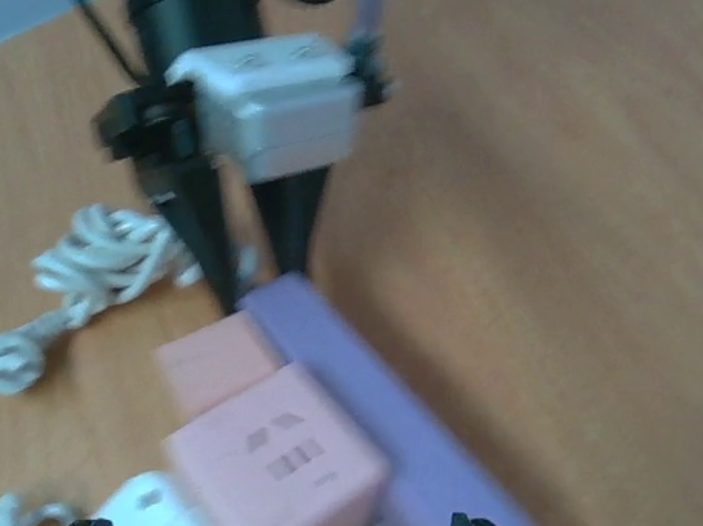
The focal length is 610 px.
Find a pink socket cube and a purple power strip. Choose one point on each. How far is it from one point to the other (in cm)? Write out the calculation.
Pink socket cube: pixel (276, 463), depth ≈ 20.6 cm
Purple power strip: pixel (437, 483), depth ≈ 21.7 cm
Offset in the image plane ≈ 5.9 cm
Depth offset = 21.7 - 20.6 = 1.1 cm
Distance = √(offset in the image plane² + depth offset²) = √(5.9² + 1.1²) = 6.0 cm
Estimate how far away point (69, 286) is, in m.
0.35
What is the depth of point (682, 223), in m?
0.30
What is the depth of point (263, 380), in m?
0.23
